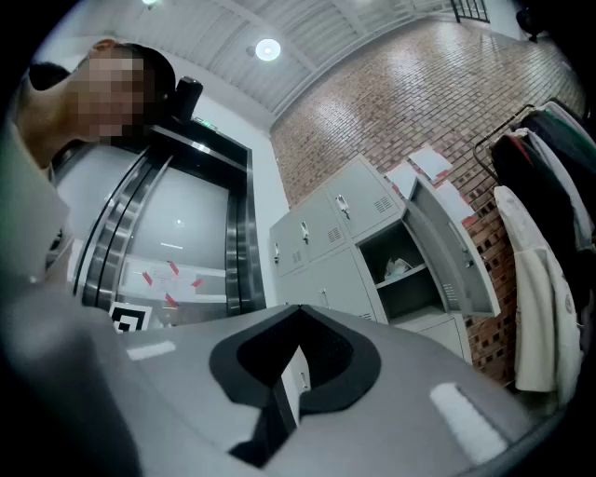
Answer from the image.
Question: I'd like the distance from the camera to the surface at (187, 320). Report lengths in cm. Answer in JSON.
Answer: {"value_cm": 62.2}

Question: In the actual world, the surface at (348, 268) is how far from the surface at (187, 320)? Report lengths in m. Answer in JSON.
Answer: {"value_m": 0.954}

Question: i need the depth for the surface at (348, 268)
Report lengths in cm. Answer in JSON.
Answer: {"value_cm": 63.8}

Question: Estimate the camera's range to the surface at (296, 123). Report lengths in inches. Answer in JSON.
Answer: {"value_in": 85.9}

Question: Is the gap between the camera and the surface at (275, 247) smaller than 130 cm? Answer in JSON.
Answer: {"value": true}

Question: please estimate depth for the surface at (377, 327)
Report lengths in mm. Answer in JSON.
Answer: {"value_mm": 63}

